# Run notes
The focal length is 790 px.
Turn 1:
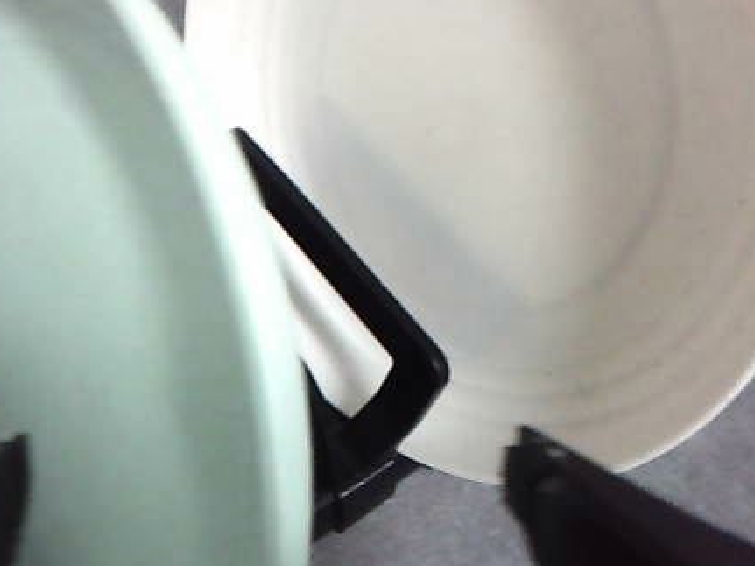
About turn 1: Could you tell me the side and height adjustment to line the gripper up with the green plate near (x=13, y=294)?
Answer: Go 5.8 cm left and 0.9 cm up.
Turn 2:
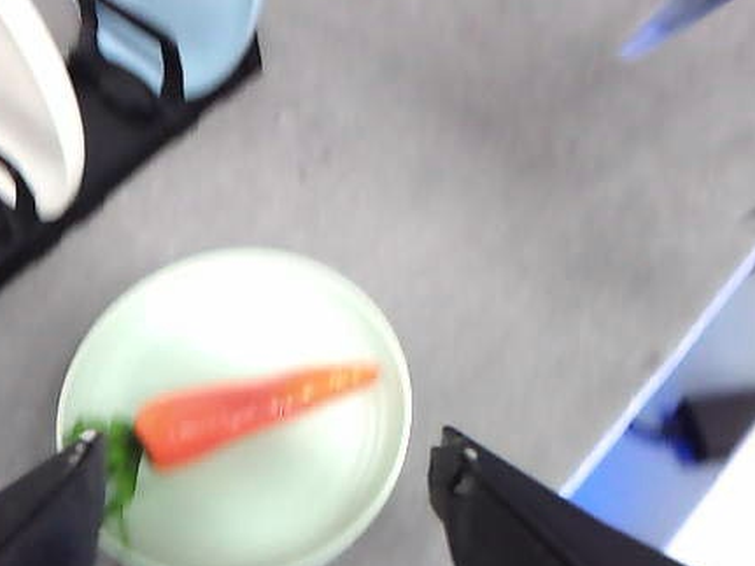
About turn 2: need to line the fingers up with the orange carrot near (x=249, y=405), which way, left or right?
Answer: Confirmed: left.
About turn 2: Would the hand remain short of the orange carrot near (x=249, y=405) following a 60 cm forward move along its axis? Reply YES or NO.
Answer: NO.
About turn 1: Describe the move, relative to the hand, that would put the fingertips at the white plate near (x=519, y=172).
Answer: 6.8 cm right, 2.7 cm up and 10.1 cm forward in the gripper frame.
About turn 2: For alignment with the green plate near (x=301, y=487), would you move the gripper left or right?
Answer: Right for the green plate near (x=301, y=487).
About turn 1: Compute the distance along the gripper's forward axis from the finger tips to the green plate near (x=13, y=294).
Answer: Something like 5.2 cm.
